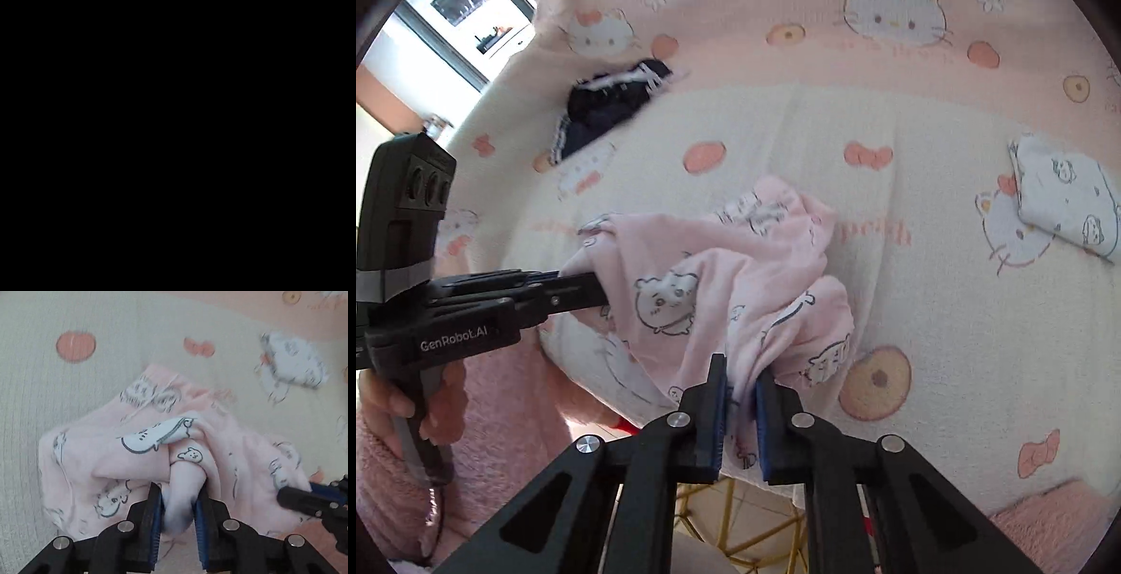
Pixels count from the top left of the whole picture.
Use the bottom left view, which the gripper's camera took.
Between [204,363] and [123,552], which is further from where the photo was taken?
[204,363]

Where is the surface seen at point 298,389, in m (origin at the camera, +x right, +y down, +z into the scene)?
(0.275, -0.095, 0.410)

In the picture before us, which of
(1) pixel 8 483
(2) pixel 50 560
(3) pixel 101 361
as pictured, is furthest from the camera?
(3) pixel 101 361

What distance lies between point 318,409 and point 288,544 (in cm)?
48.0

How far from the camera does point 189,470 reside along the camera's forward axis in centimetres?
11.3

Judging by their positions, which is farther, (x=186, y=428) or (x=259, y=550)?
(x=186, y=428)

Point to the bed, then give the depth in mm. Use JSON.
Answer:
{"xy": [8, 408], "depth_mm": 196}

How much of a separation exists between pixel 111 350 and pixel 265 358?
1.003 feet

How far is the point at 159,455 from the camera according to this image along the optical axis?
11.9cm

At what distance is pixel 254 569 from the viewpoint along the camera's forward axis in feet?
0.182

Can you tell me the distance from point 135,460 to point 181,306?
34.6cm

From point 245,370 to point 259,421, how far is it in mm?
98

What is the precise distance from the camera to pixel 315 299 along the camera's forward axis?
0.461m

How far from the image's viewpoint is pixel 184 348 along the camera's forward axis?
0.321 metres

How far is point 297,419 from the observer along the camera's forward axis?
1.253ft

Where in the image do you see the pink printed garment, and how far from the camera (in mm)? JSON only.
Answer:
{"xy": [146, 449], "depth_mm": 120}

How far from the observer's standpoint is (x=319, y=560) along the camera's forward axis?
0.052m

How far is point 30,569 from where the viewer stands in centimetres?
5.1

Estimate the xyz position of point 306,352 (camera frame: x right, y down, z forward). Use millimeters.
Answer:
(306, -184, 403)
